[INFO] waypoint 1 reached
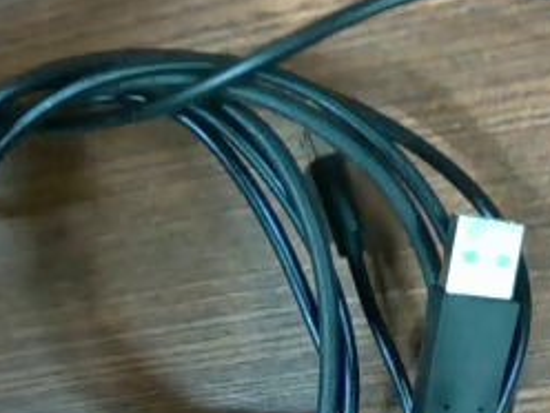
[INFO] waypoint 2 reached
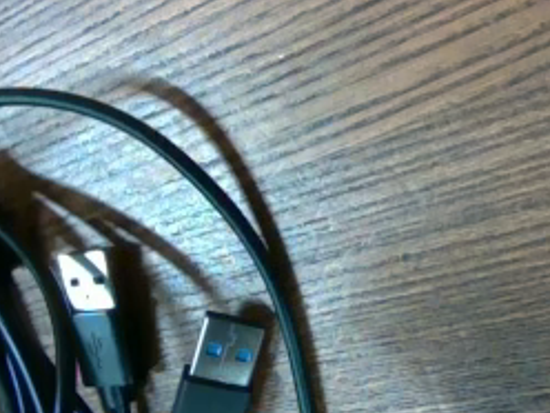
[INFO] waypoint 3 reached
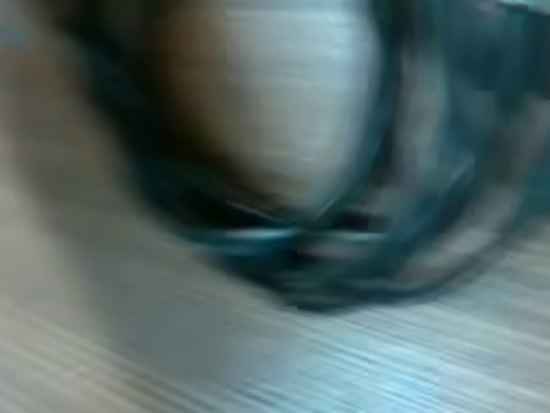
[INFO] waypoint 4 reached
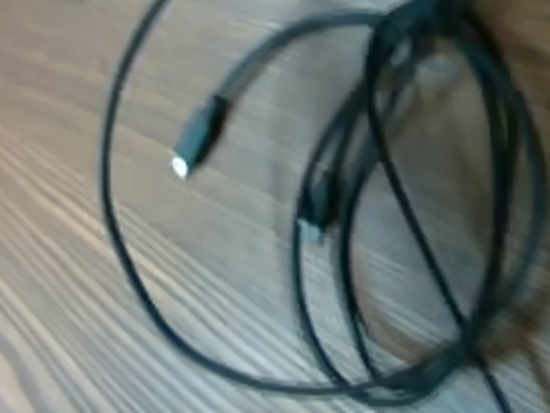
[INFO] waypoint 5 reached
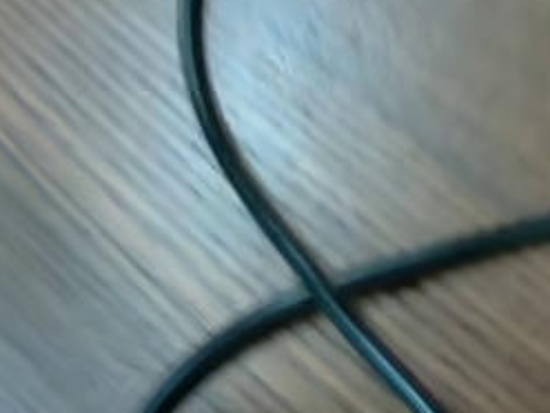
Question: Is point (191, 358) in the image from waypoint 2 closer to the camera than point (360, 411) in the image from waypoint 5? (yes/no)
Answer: no

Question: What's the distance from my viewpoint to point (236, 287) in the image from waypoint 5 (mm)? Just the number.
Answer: 122

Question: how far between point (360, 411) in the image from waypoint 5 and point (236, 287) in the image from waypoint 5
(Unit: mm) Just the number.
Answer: 29

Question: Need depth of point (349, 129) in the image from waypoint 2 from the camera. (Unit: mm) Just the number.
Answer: 132

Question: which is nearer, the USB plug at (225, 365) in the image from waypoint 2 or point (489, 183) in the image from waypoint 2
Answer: point (489, 183) in the image from waypoint 2

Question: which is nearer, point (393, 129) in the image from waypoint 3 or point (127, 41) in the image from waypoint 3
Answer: point (393, 129) in the image from waypoint 3

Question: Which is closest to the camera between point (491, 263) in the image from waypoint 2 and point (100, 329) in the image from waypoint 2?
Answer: point (491, 263) in the image from waypoint 2

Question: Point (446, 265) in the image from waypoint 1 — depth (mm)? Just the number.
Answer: 117

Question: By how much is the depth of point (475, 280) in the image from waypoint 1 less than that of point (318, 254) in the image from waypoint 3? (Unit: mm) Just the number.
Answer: 65

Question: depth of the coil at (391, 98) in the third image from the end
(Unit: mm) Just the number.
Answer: 159

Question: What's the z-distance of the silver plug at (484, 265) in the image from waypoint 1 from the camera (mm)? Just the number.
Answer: 114

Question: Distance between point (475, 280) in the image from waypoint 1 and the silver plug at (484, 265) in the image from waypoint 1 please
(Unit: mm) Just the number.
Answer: 3

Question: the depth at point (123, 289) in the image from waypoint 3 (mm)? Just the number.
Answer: 240

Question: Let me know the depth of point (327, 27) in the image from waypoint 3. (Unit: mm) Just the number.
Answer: 169

